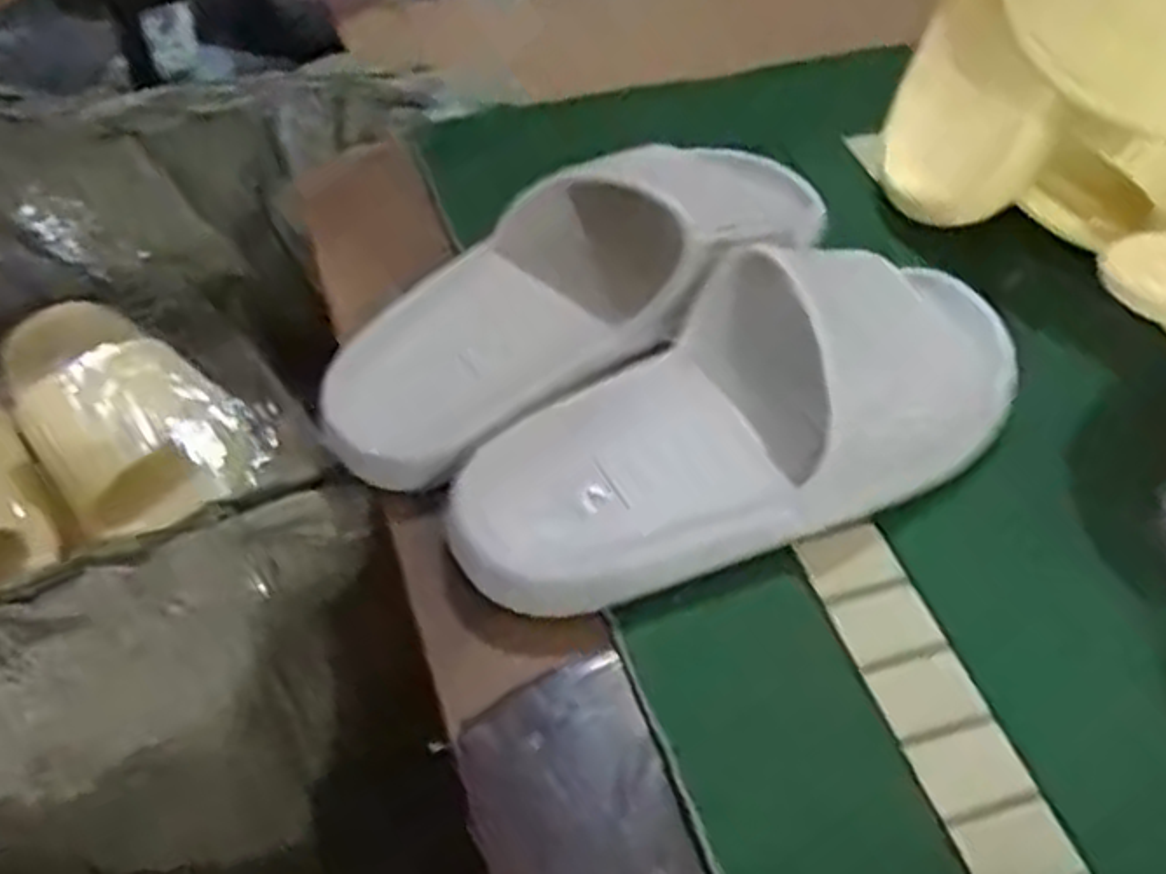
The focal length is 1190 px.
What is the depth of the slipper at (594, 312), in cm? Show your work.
Edge pixels: (333, 453), (789, 167)
Actual span across the line of sight ~ 24.2 cm
Span in the image = sqrt((789 - 333)**2 + (453 - 167)**2) = 538 px
Depth = focal length * actual span / span in the image = 1190 * 24.2 / 538 = 53.5 cm
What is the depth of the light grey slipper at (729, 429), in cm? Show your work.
Edge pixels: (446, 526), (1005, 325)
Actual span across the line of sight ~ 24.7 cm
Span in the image = sqrt((1005 - 446)**2 + (526 - 325)**2) = 594 px
Depth = focal length * actual span / span in the image = 1190 * 24.7 / 594 = 49.5 cm
